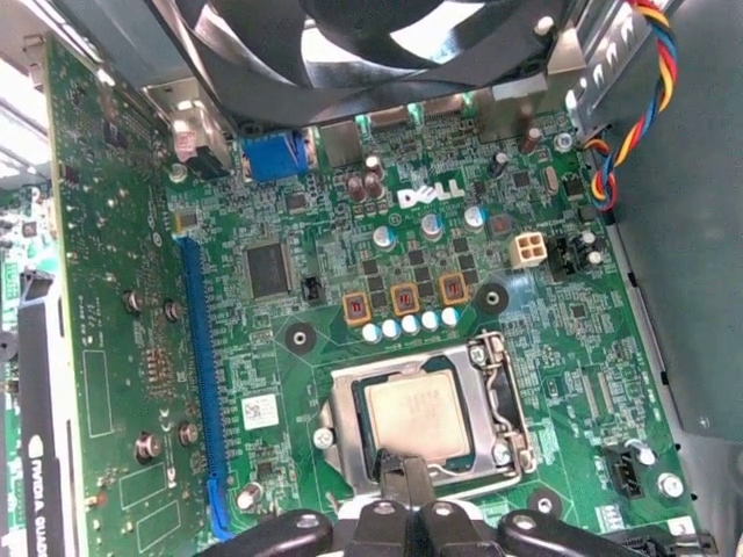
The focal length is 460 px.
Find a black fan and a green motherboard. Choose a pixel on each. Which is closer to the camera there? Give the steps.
Black fan: pixel (282, 63), depth ≈ 12.1 cm
Green motherboard: pixel (305, 260), depth ≈ 18.2 cm
Depths: 12.1 < 18.2
Closer: black fan
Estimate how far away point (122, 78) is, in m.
0.150
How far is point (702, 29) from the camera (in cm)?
12.3
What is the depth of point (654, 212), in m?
0.160
